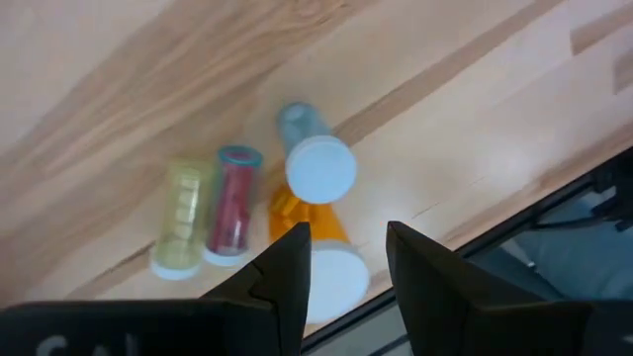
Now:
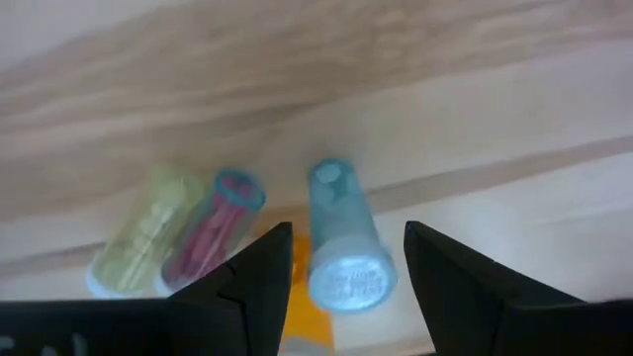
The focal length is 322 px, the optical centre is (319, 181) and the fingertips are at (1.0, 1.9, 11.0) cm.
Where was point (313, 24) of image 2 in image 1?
[248, 4]
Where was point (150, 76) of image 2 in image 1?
[140, 93]
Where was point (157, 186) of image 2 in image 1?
[177, 179]
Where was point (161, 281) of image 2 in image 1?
[209, 252]
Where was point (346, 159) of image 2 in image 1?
[307, 101]
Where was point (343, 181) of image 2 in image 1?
[308, 118]
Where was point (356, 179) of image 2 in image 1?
[319, 116]
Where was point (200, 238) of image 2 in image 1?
[225, 209]
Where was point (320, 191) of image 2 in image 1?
[290, 129]
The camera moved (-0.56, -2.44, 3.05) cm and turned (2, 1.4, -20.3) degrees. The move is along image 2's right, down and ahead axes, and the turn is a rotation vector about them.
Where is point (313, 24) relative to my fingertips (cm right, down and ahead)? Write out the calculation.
In image 1: (248, 4)
Lens distortion: small, but the point shifts too little to triangulate reliably
Estimated depth ~ 11.3 cm
Right of the camera = (x - centre x) * depth / focal length = (313 - 319) * 11.3 / 322 = -0.2 cm
Down from the camera = (y - centre y) * depth / focal length = (24 - 181) * 11.3 / 322 = -5.5 cm
Offset = (right, down, depth) - fingertips = (-0.2, -5.5, 11.3) - (1.0, 1.9, 11.0) = (-1.2, -7.4, 0.3) cm
If I closed now, would that point be between the fingertips? no
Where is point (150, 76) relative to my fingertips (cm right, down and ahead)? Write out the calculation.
In image 1: (140, 93)
Lens distortion: small
Without the rotation = (140, 93) rotated by (-2, -1.4, 20.3) degrees = (172, 46)
Disparity in y = 46 - 76 = -30 px
Pixels from centre = 46 - 181 = -135 px
Depth = (focal length * move down - pixels from centre * move ahead) / disparity = (322 * (-2.44) - (-135) * 3.05) / (-30) = (-785.68 - (-411.75)) / (-30) = -373.93 / (-30) = 12.5 cm
Right of the camera = (x - centre x) * depth / focal length = (150 - 319) * 12.5 / 322 = -6.6 cm
Down from the camera = (y - centre y) * depth / focal length = (76 - 181) * 12.5 / 322 = -4.1 cm
Offset = (right, down, depth) - fingertips = (-6.6, -4.1, 12.5) - (1.0, 1.9, 11.0) = (-7.6, -6.0, 1.5) cm
If I closed now, would that point be between the fingertips? no
